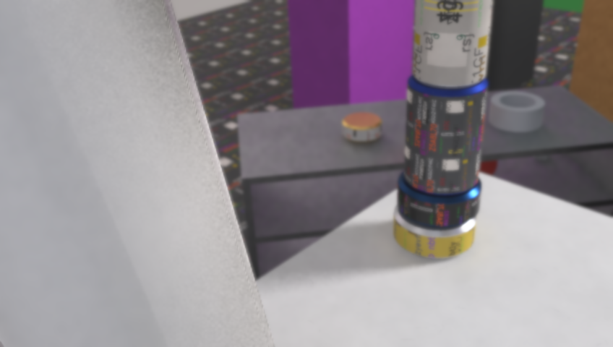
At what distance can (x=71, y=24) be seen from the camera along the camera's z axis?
12.5 cm

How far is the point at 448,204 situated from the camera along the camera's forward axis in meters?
0.605

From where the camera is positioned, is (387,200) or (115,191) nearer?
(115,191)

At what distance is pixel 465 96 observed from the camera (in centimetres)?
55.5

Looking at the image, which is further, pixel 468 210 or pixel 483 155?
pixel 483 155

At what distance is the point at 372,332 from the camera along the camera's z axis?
548mm

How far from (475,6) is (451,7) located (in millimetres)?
20

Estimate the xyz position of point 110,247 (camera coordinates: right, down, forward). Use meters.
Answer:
(-0.046, 0.017, 0.147)

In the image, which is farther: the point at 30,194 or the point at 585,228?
the point at 585,228

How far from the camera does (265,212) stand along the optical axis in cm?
134.9

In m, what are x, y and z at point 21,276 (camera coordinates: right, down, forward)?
(-0.067, 0.024, 0.147)

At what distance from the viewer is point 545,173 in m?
1.444

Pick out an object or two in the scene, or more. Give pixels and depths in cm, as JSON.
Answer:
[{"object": "can", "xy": [444, 136], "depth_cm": 57.4}]

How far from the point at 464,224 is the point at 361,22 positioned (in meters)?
2.228

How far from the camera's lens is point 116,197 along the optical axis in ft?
0.468

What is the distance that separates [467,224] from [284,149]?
71.1 centimetres

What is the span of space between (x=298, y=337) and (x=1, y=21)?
46.5cm

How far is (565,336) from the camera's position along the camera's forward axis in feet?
1.751
